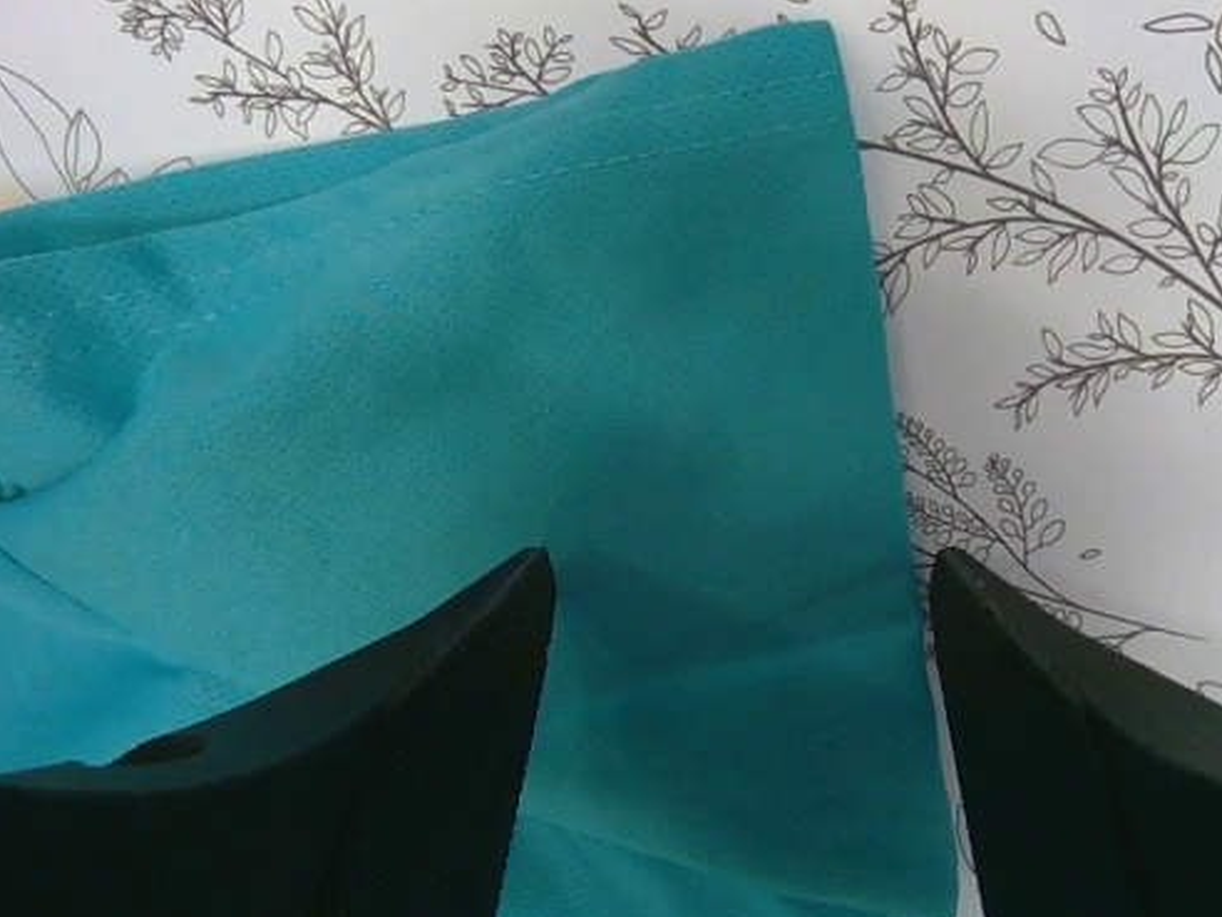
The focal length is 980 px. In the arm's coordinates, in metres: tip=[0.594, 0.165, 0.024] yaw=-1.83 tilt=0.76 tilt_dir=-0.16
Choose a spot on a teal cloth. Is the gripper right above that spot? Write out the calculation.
Teal cloth: at (276, 393)
Going straight down, the gripper lands at: (740, 566)
Offset right in the image: about -0.069 m
Offset up in the image: about 0.027 m
Image right, in the arm's axes = (cos(yaw), sin(yaw)) = (cos(-1.83), sin(-1.83)) = (-0.256, -0.967)
Image up, in the arm's axes = (-sin(yaw), cos(yaw)) = (0.967, -0.256)
Move = offset right * image right + offset up * image up = -0.069 * (-0.256, -0.967) + 0.027 * (0.967, -0.256) = (0.044, 0.060) m
Target = tip + move = (0.594, 0.165) + (0.044, 0.060) = (0.638, 0.225) m
Length of the move = sqrt(0.044^2 + 0.060^2) = 0.074 m
Lined up (within 0.02 m)? 0.074 >= 0.02, so no
